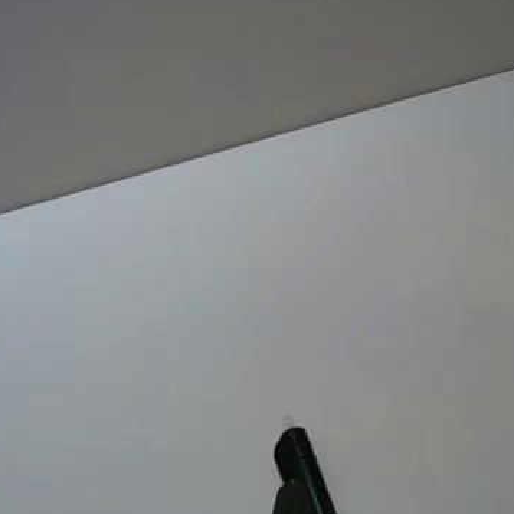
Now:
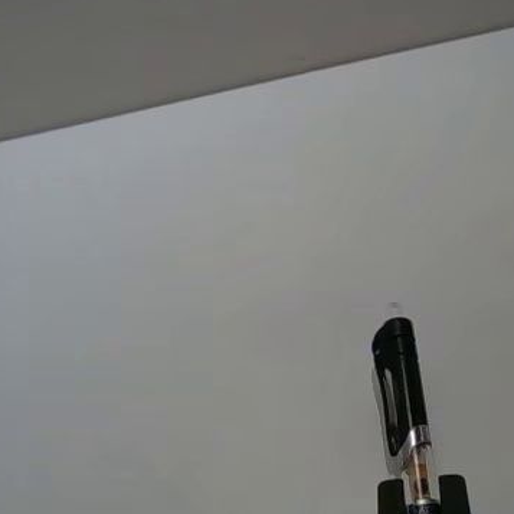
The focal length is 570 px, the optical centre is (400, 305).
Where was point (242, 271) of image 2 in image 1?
[147, 345]
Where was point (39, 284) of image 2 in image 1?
out of view
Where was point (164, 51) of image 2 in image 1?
[69, 144]
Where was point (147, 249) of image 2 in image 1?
[55, 332]
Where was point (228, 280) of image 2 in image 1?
[133, 354]
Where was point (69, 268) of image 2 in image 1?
out of view
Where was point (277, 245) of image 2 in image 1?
[180, 318]
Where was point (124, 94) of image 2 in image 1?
[32, 186]
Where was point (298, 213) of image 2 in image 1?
[201, 287]
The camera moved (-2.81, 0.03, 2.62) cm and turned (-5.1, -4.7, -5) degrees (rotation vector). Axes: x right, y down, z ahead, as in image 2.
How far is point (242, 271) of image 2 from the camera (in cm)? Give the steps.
Same point in image 1: (147, 345)
Lens distortion: small
With the camera's turn undone = (147, 345) rotated by (5.1, 4.7, 5) degrees = (201, 274)
Shift in x = 201 - 242 = -41 px
Pixels from centre = 201 - 400 = -199 px
Depth = (focal length × move right - pixels from centre × move ahead) / shift = (570 × (-2.81) - (-199) × 2.62) / (-41) = (-1601.7 - (-521.38)) / (-41) = -1080.32 / (-41) = 26.3 cm
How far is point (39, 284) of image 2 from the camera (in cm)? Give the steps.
Same point in image 1: out of view, so can't triangulate
Estimated depth ≈ 24.6 cm
